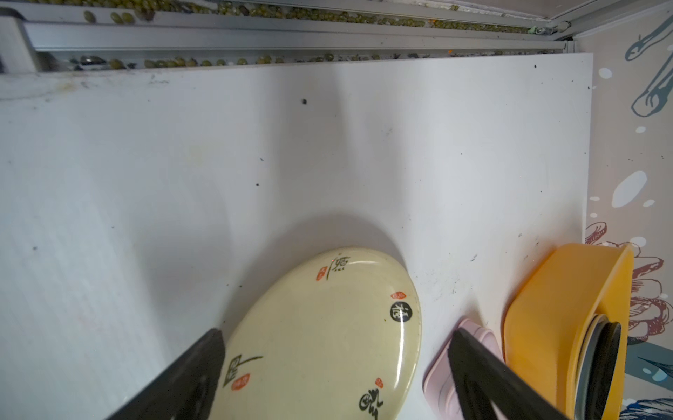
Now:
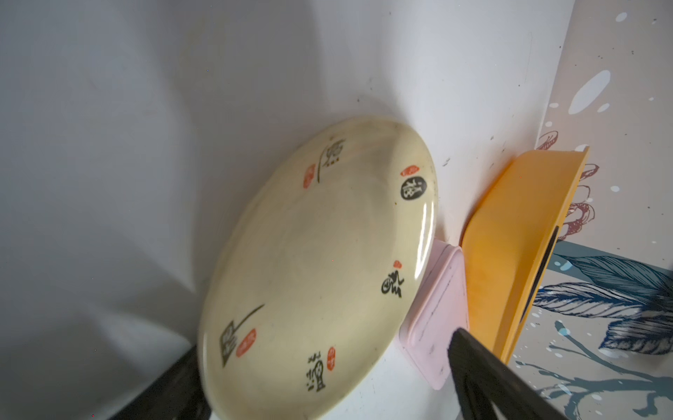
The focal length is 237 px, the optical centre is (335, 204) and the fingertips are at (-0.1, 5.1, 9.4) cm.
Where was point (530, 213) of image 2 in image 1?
[563, 307]
